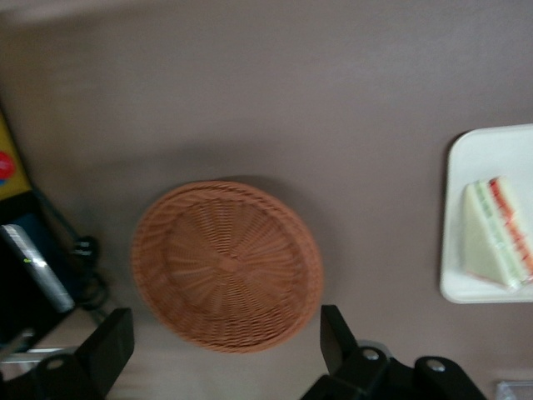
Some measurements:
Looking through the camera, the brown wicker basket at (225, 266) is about 523 mm away.
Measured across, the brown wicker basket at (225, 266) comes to 291 mm.
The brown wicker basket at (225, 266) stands 57 mm high.
